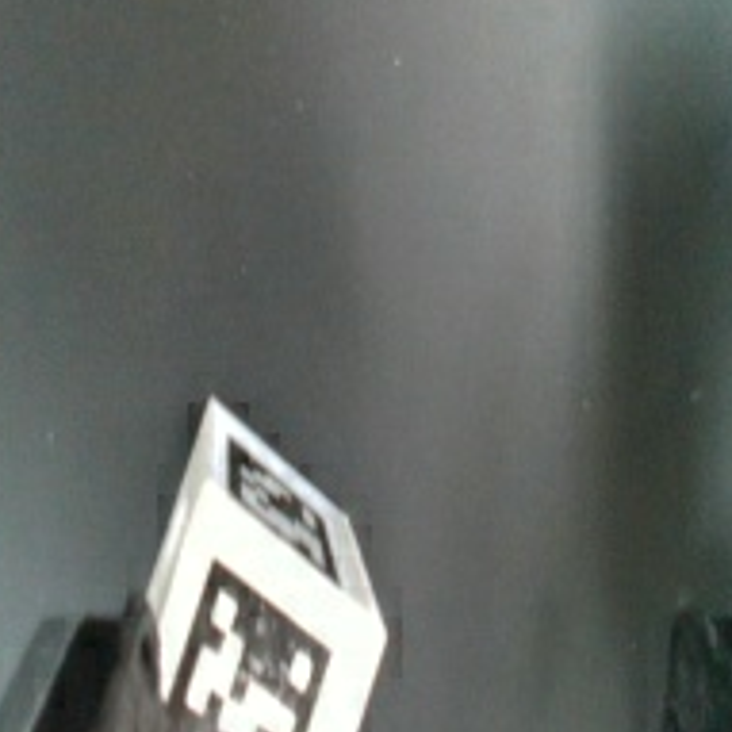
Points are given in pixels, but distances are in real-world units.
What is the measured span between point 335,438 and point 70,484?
0.05 metres

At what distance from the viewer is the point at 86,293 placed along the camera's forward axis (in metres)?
0.11

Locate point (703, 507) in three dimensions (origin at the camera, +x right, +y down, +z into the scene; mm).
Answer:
(78, 19, 140)

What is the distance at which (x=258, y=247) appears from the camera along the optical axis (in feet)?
0.37

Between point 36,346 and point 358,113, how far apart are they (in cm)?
6.1

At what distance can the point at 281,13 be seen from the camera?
0.11 metres

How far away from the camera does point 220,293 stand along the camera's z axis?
11.2 cm

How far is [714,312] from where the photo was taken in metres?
0.14

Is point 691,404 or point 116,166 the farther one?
point 691,404

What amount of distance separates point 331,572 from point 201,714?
22 mm

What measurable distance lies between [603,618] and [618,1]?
7.6cm

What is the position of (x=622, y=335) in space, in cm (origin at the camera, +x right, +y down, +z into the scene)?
(5.6, -0.4, 13.1)

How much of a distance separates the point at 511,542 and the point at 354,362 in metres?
0.04

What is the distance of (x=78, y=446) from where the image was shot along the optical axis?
4.30 inches

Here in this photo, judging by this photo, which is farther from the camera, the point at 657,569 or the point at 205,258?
the point at 657,569

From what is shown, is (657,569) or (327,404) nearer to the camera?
(327,404)

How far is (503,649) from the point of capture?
0.435 ft

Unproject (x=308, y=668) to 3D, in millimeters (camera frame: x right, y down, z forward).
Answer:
(-8, 25, 91)

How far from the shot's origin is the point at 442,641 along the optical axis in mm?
129

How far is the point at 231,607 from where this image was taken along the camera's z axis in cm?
8.7

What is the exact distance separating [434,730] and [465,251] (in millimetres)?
58
